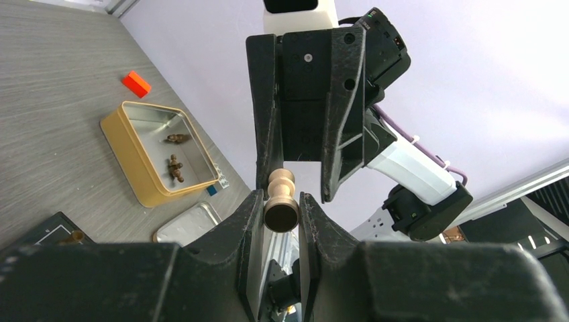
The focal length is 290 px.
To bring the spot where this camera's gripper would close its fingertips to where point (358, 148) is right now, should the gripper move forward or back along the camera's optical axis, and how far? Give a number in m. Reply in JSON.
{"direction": "forward", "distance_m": 0.075}

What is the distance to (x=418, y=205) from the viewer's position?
49.2 cm

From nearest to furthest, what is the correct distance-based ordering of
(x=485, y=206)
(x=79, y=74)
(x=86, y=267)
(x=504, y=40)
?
(x=86, y=267) → (x=79, y=74) → (x=504, y=40) → (x=485, y=206)

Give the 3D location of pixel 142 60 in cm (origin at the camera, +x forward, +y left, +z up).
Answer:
(73.5, 36.2, 25.9)

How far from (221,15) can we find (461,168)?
2.586 ft

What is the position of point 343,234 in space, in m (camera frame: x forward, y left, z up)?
(0.089, -0.018, -0.022)

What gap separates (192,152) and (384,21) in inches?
20.25

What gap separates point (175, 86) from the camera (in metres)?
0.806

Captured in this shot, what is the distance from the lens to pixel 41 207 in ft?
1.153

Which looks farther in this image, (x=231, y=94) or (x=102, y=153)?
(x=231, y=94)

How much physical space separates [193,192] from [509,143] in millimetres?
845

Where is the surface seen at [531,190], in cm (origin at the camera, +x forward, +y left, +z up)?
(81.2, -70.0, -8.3)

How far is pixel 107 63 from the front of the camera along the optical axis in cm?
60.6

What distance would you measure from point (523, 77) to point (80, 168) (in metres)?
0.987

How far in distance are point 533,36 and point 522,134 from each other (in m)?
0.250

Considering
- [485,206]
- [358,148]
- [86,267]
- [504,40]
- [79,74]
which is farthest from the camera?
[485,206]

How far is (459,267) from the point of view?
33 mm

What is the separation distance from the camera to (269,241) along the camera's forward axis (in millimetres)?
801

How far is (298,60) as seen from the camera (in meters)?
0.215

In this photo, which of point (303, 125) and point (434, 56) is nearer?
point (303, 125)

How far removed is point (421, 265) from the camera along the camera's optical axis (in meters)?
0.033

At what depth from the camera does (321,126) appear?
0.755ft

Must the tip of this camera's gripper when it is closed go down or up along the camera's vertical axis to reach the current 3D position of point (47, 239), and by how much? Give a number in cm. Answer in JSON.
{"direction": "down", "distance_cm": 6.9}

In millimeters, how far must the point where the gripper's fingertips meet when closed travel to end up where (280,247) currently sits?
718

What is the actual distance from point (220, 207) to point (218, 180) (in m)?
0.092

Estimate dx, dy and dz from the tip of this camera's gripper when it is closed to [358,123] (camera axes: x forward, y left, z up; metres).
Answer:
(0.067, -0.058, 0.047)

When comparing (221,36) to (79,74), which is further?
(221,36)
